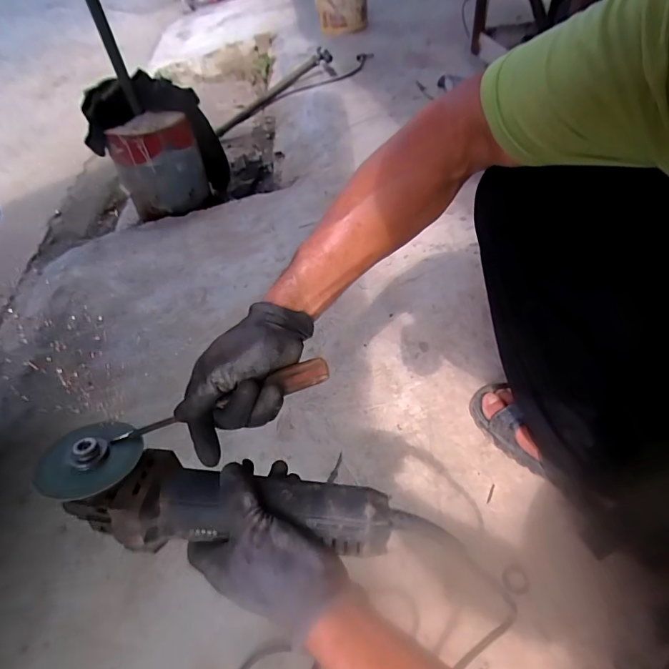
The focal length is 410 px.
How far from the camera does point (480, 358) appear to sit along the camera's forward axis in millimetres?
724

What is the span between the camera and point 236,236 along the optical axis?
3.767 ft

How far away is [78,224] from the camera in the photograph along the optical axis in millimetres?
1535

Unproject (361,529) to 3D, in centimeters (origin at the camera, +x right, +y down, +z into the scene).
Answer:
(2.1, 15.4, 32.2)

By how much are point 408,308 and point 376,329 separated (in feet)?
0.266

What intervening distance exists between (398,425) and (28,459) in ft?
2.310

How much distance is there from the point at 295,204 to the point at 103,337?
62.0cm

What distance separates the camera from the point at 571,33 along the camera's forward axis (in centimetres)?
25.8

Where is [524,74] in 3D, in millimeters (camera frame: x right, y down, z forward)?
(133, -181, 283)

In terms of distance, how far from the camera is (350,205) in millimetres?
372

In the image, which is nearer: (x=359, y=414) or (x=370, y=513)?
(x=370, y=513)

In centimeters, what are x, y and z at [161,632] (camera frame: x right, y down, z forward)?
(-22.8, 39.3, 53.6)

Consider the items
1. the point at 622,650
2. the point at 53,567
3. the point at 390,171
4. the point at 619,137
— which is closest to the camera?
the point at 619,137

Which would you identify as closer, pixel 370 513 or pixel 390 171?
pixel 370 513

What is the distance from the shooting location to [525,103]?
0.276 metres

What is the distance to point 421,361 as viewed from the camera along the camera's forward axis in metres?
0.736

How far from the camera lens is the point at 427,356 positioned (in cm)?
73.9

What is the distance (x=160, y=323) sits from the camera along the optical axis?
3.135 ft

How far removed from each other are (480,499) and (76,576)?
597 millimetres

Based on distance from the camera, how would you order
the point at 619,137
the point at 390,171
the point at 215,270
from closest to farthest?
the point at 619,137 → the point at 390,171 → the point at 215,270

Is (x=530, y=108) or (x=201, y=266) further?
(x=201, y=266)

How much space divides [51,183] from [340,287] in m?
1.797

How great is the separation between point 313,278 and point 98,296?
92.7 centimetres
